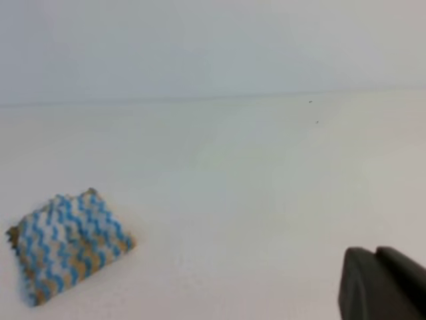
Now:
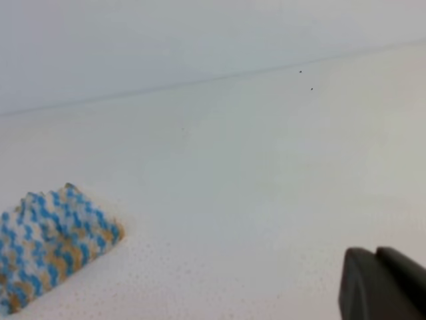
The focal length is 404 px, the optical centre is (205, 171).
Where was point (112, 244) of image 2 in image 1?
[125, 253]
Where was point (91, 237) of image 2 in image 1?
[109, 247]
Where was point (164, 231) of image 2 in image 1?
[171, 246]
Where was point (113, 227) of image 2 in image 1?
[128, 239]
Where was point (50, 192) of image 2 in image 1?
[76, 197]
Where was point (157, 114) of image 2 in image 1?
[174, 126]
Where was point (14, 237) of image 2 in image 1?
[43, 236]
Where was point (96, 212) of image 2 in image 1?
[114, 223]
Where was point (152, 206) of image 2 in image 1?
[162, 220]
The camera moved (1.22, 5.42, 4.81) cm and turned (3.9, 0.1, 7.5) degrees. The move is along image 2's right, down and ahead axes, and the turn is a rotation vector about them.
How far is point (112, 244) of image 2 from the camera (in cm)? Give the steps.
Match in image 1: (125, 253)
Lens distortion: small
With the camera's turn undone = (125, 253) rotated by (-3.9, -0.1, -7.5) degrees = (136, 292)
Parallax in y = 292 - 244 = 48 px
Pixels from centre = 292 - 171 = 121 px
Depth = (focal length · move down - pixels from centre · move ahead) / parallax = (404 · 5.42 - 121 · 4.81) / 48 = (2189.68 - 582.01) / 48 = 1607.67 / 48 = 33.5 cm
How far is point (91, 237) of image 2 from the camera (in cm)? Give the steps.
Match in image 1: (109, 247)
Lens distortion: small
With the camera's turn undone = (109, 247) rotated by (-3.9, -0.1, -7.5) degrees = (119, 288)
Parallax in y = 288 - 237 = 51 px
Pixels from centre = 288 - 171 = 117 px
Depth = (focal length · move down - pixels from centre · move ahead) / parallax = (404 · 5.42 - 117 · 4.81) / 51 = (2189.68 - 562.77) / 51 = 1626.91 / 51 = 31.9 cm
